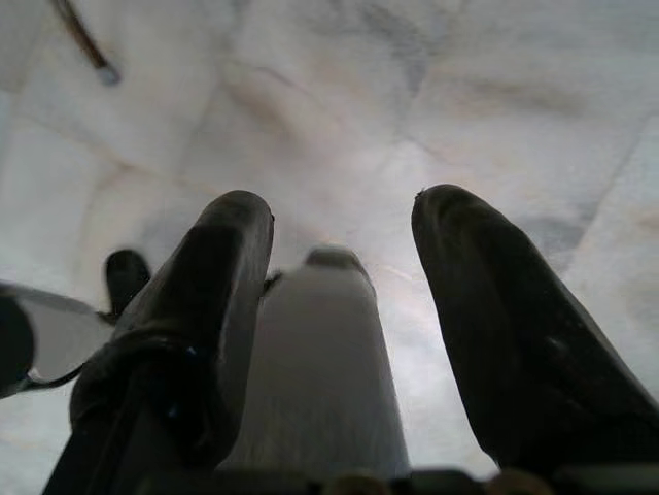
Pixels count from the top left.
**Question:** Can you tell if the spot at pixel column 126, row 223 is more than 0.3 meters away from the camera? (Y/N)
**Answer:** Y

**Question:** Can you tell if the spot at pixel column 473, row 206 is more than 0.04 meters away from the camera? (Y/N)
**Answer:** Y

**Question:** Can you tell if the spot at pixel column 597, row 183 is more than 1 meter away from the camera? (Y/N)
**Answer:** N

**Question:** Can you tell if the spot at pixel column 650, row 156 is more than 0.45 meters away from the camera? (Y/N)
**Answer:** Y

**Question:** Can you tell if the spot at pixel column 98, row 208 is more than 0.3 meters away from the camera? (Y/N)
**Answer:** Y

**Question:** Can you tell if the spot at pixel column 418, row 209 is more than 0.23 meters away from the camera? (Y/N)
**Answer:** N

